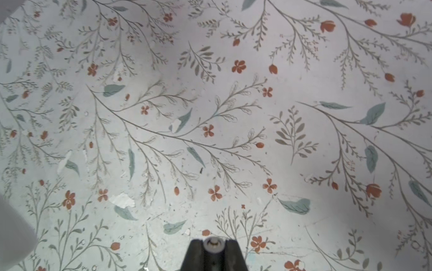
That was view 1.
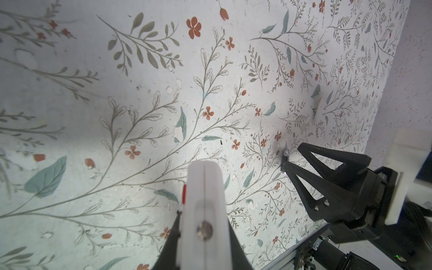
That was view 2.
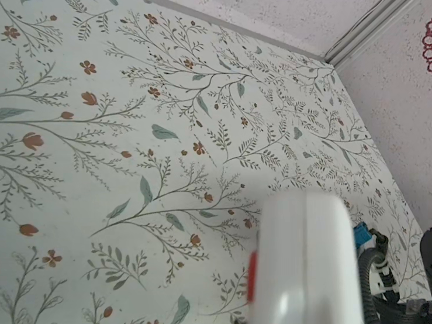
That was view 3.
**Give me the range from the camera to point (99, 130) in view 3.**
Around 16.3 inches.

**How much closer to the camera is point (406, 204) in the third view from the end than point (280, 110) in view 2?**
2.4 inches.

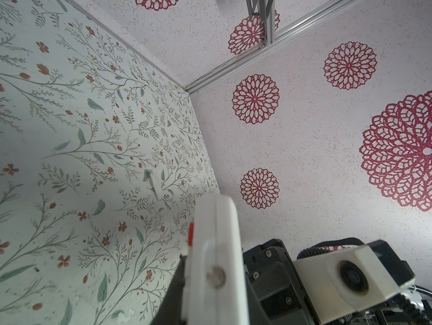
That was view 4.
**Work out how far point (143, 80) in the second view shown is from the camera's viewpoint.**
Around 5.2 inches.

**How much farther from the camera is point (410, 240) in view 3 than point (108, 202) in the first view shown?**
17.4 inches.

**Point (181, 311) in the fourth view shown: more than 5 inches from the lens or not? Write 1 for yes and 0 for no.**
0

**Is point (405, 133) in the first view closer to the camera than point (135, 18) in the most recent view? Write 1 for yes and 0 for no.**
1

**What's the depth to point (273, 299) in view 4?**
Around 6.8 inches.

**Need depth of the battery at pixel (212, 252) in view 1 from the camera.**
Around 3.3 inches.

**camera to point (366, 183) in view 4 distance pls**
Around 27.6 inches.

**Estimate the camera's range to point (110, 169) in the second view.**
Around 5.3 inches.

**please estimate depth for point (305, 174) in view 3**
Around 23.1 inches.

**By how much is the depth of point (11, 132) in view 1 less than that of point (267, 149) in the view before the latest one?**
10.3 inches.

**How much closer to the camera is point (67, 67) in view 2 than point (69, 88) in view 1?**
7.6 inches.

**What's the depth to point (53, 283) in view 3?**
Around 12.9 inches.

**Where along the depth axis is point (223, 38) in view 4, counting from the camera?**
Around 26.8 inches.

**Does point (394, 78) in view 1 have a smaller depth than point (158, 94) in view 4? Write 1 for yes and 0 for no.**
1

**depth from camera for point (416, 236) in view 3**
Around 28.0 inches.

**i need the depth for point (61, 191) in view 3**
Around 14.4 inches.

